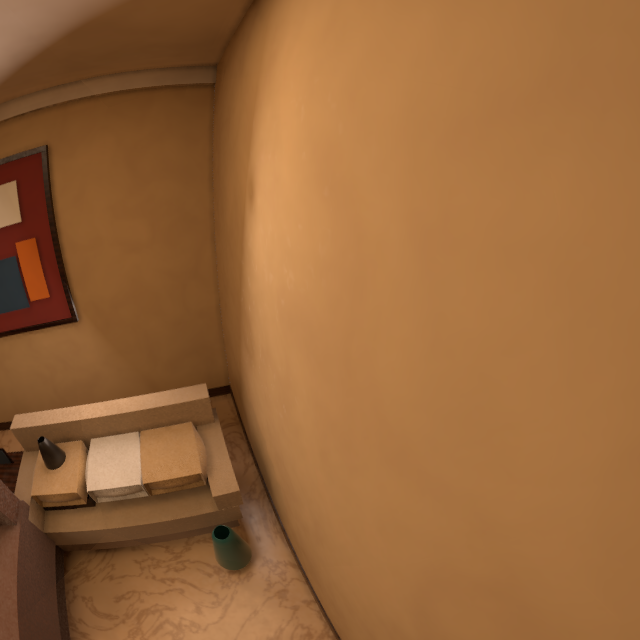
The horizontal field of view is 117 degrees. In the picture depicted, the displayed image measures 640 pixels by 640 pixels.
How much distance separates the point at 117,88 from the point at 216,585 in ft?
11.183

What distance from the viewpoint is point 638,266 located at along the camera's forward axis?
5.35 inches

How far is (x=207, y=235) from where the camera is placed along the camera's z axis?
7.579 feet

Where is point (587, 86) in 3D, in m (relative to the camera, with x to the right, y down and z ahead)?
(0.202, -0.176, 0.126)

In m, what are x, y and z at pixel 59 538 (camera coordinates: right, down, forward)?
(-1.667, 1.398, 1.155)

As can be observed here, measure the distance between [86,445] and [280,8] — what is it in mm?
2481

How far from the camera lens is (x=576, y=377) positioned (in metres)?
0.195

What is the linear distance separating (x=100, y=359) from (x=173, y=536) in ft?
5.448

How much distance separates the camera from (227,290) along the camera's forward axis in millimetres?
2024

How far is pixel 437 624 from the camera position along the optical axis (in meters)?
0.377

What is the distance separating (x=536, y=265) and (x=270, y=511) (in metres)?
2.426

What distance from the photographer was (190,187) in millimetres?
2069

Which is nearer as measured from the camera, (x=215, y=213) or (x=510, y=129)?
(x=510, y=129)

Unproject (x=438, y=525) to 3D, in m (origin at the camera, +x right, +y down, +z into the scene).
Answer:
(0.179, 0.310, 0.380)

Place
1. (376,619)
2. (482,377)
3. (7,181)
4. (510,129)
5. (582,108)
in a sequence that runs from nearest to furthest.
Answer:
(582,108) → (510,129) → (482,377) → (376,619) → (7,181)

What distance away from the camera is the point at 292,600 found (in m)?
1.447

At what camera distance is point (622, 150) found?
0.123 metres

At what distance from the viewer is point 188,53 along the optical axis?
1300mm

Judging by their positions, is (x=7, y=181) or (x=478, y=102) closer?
(x=478, y=102)

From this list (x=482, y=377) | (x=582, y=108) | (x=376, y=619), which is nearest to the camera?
(x=582, y=108)

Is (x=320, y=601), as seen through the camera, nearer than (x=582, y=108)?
No

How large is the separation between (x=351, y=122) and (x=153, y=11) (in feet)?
4.062

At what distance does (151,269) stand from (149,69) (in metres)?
1.545
